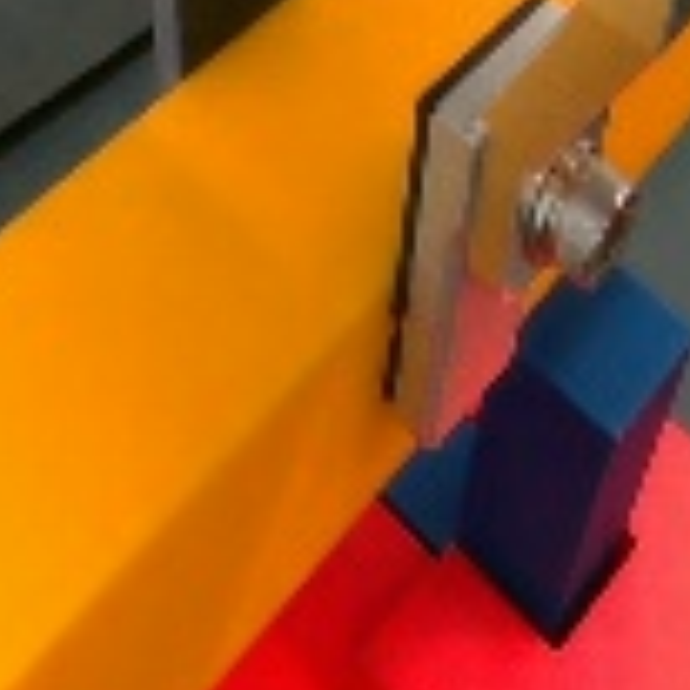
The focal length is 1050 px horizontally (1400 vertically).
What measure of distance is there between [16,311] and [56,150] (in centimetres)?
29.3

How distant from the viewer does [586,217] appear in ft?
0.356

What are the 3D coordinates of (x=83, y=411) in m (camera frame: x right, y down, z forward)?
(-0.028, 0.005, 0.111)

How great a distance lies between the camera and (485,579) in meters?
0.251

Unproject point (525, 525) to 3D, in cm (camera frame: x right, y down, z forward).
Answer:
(4.0, 3.1, 23.5)

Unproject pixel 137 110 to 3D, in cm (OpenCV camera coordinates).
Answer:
(-8.1, -6.8, 41.1)

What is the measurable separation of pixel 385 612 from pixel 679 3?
0.558 feet

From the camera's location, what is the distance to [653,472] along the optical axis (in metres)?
0.270

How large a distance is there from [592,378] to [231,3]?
0.103 metres

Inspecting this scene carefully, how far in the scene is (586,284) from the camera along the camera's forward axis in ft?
0.365

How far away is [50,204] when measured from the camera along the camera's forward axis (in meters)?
0.126

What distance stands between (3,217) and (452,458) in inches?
7.43

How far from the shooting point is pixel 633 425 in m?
0.210

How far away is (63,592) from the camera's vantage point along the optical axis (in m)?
0.100

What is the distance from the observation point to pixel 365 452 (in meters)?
0.136

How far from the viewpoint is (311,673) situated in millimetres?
246
